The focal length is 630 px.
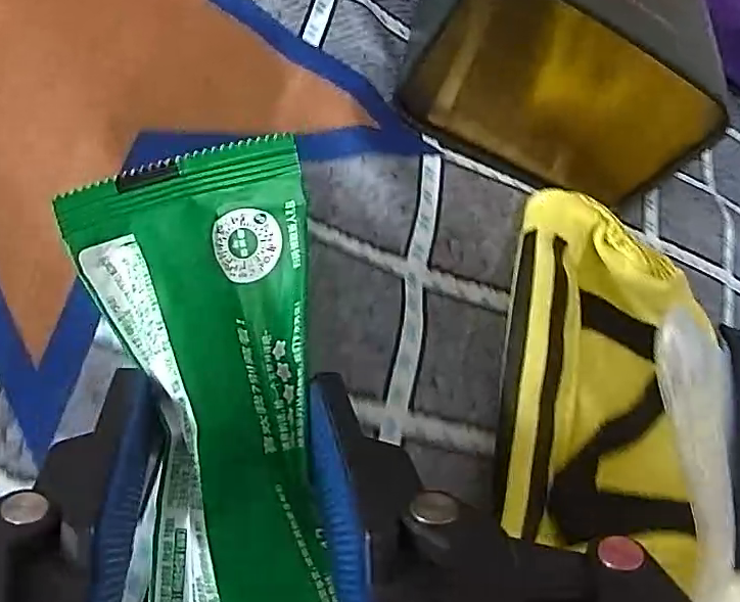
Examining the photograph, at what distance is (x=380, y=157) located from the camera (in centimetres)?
16.1

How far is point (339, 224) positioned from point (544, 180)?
0.227ft

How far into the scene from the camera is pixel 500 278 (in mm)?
165

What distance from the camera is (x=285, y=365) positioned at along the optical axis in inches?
4.54

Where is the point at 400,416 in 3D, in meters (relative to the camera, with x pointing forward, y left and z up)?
(0.139, -0.007, -0.026)

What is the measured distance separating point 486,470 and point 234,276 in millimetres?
75

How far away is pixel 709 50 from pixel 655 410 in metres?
0.092

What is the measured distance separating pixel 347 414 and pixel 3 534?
5.9 cm

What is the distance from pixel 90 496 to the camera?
0.253 ft

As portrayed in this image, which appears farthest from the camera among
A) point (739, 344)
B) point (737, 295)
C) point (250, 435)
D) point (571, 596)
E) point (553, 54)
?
point (737, 295)

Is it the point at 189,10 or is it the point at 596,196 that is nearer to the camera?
the point at 189,10

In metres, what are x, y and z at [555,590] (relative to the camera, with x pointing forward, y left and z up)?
(0.077, -0.027, -0.039)

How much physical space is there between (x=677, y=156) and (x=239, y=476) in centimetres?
13.6

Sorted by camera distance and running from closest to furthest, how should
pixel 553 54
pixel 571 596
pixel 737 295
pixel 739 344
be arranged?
pixel 571 596, pixel 553 54, pixel 739 344, pixel 737 295

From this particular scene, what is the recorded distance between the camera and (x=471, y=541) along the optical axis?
0.079m

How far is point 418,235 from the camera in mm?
159

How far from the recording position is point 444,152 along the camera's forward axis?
6.73 inches

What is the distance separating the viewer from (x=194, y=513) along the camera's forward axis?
0.108 m

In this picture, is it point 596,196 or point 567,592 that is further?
point 596,196

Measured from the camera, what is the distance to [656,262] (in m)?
0.155

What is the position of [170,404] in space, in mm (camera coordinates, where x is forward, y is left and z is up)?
(109, 36, -19)

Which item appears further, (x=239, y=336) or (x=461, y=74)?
(x=461, y=74)
